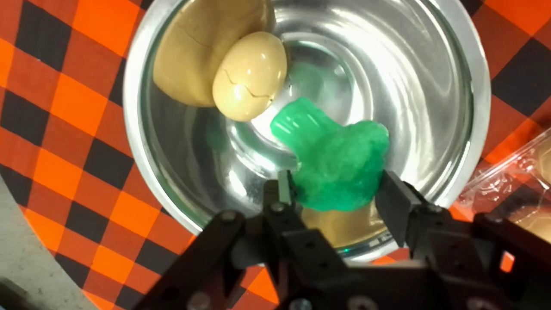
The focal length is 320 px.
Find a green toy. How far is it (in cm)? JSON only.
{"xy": [339, 152], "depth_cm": 15.2}
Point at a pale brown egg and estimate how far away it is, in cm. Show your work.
Position in the image: (249, 78)
Opposite edges: (224, 114), (276, 37)
Size in pixels = sqrt((276 - 224)**2 + (114 - 37)**2) = 93 px
True size ~ 6.1 cm
Depth = focal length * true size / size in pixels = 320 * 6.1 / 93 = 21.0 cm
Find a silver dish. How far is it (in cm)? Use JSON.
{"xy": [389, 54], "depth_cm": 19.5}
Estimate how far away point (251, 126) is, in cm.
25.1
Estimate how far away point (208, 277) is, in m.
0.089
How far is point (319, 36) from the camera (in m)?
0.216
